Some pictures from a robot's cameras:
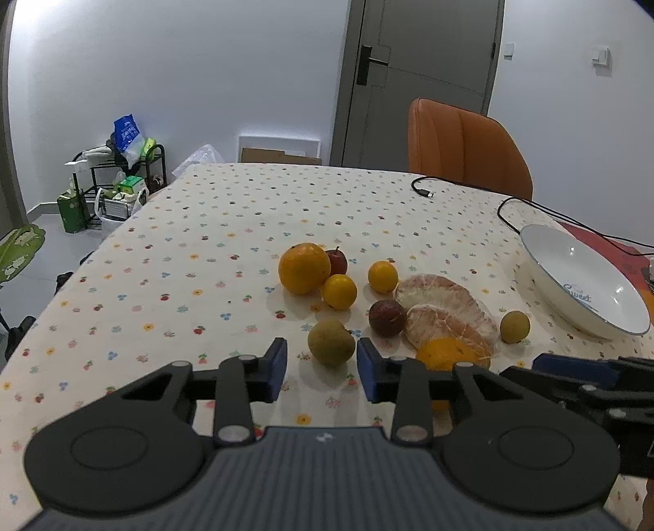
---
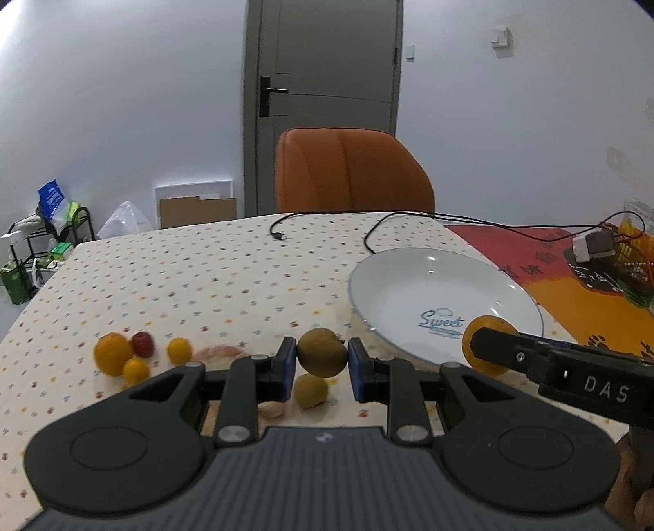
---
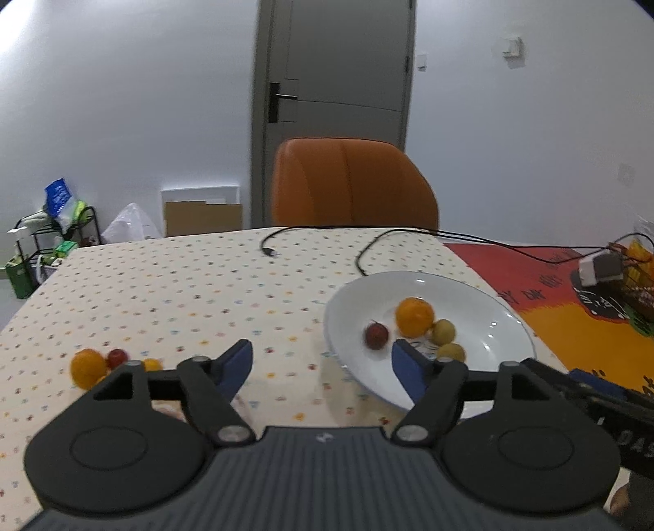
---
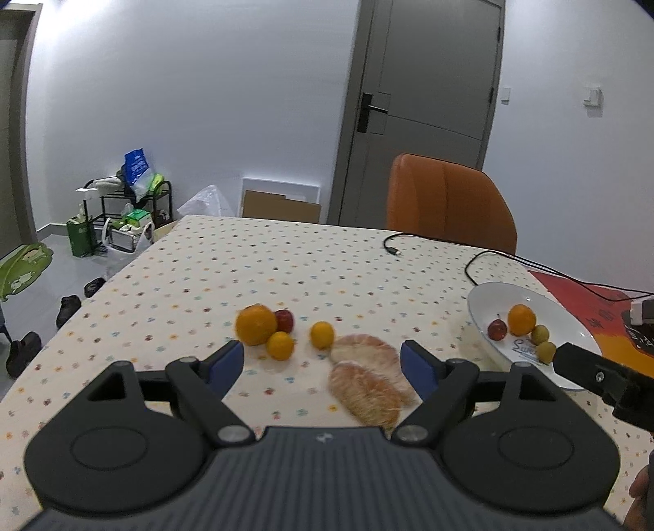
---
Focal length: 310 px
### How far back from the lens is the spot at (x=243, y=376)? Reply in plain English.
In camera coordinates, the spot at (x=243, y=376) has a depth of 23.9 centimetres.

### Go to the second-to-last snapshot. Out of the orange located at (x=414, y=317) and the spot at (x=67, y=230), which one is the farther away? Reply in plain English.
Of the two, the orange located at (x=414, y=317) and the spot at (x=67, y=230), the farther is the spot at (x=67, y=230).

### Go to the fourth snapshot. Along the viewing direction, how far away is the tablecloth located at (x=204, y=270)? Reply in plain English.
The camera sees the tablecloth located at (x=204, y=270) at a depth of 37.8 centimetres.

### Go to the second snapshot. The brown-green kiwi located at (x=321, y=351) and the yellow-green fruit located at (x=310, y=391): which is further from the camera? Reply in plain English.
From the camera's viewpoint, the farther of the brown-green kiwi located at (x=321, y=351) and the yellow-green fruit located at (x=310, y=391) is the yellow-green fruit.

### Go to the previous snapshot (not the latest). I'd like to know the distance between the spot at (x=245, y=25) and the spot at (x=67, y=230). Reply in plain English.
The real-world distance between the spot at (x=245, y=25) and the spot at (x=67, y=230) is approximately 150.2 centimetres.

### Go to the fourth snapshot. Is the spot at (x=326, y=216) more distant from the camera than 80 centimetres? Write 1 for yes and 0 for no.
1

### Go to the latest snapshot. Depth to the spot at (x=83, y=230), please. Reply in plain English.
The spot at (x=83, y=230) is at a depth of 155.8 centimetres.

